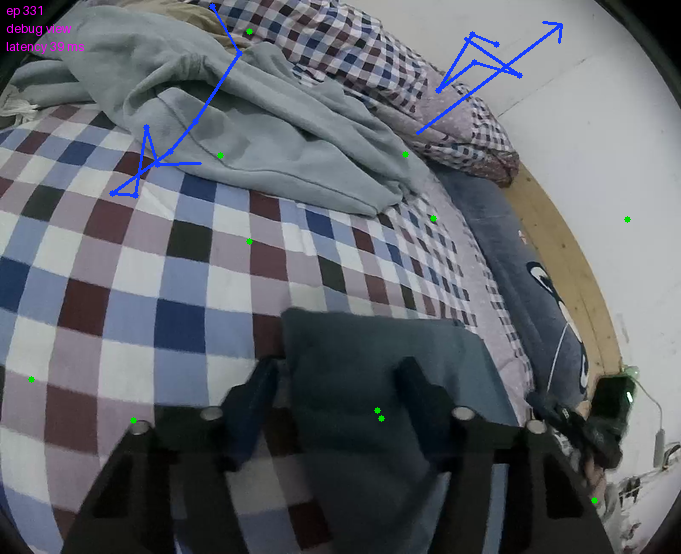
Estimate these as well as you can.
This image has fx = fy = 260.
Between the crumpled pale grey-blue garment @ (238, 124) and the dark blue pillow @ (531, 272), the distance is 84.8 cm.
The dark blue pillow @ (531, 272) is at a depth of 64.9 cm.
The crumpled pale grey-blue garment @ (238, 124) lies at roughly 17.1 cm from the camera.
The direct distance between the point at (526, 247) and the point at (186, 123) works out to 97.1 cm.
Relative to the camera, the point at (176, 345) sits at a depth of 9.8 cm.
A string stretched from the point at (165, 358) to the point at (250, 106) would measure 21.5 cm.
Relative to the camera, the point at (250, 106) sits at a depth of 18.0 cm.
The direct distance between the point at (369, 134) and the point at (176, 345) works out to 30.0 cm.
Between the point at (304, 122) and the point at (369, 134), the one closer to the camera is the point at (304, 122).
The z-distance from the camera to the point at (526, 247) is 72.0 cm.
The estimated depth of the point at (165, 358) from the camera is 9.2 cm.
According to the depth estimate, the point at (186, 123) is 12.7 cm from the camera.
